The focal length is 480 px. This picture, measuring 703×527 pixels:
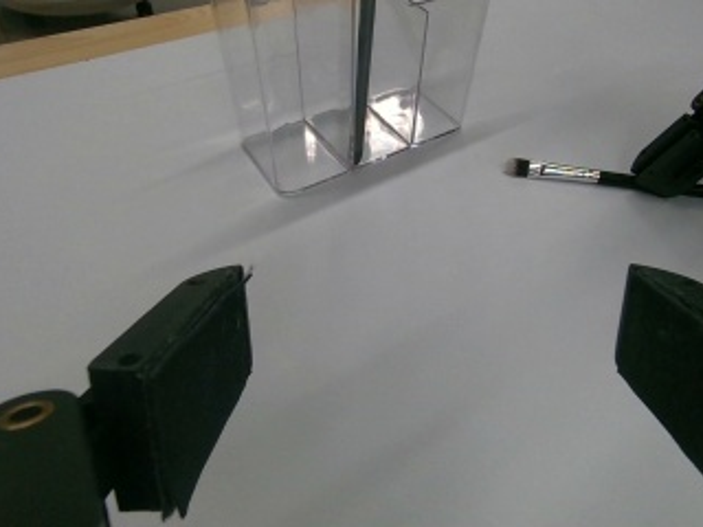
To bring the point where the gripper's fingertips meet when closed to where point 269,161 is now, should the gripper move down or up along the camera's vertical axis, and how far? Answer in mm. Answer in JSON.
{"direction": "up", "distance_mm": 59}

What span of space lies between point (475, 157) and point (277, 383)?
177 millimetres

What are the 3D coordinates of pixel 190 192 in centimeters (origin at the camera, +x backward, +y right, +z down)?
(-26.2, -8.6, -3.8)

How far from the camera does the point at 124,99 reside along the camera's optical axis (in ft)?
1.037

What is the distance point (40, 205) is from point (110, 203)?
0.035 m

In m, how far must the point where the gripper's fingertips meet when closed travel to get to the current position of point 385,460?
0.088

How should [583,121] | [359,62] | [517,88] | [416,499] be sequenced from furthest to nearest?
[517,88] > [583,121] > [359,62] > [416,499]

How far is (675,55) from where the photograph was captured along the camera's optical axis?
365 millimetres

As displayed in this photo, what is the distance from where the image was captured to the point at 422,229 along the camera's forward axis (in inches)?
9.65

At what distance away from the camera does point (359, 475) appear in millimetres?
170

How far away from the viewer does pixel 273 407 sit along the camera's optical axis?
186 millimetres

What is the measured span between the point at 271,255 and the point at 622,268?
174 millimetres

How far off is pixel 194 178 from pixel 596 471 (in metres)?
0.237

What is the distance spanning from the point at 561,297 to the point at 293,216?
139 mm

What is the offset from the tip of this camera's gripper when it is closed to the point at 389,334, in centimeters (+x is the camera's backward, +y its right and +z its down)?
(-9.4, -0.1, 2.3)

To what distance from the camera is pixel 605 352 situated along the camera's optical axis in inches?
7.84

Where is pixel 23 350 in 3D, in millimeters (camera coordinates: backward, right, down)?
(-203, -133, 35)

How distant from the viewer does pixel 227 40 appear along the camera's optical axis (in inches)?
8.73

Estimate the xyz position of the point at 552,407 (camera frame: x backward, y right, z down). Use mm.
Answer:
(-184, 80, 57)

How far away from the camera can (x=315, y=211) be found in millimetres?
253

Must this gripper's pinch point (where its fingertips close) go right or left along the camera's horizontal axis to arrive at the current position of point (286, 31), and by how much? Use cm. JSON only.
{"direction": "left", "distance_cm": 4.3}

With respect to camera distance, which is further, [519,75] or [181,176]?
[519,75]

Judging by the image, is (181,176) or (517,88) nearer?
(181,176)

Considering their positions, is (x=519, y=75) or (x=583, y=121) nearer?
(x=583, y=121)

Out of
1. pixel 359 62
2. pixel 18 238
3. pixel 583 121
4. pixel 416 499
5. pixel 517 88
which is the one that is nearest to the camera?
pixel 416 499

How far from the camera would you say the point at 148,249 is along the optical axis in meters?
0.237

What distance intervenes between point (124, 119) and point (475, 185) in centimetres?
21.8
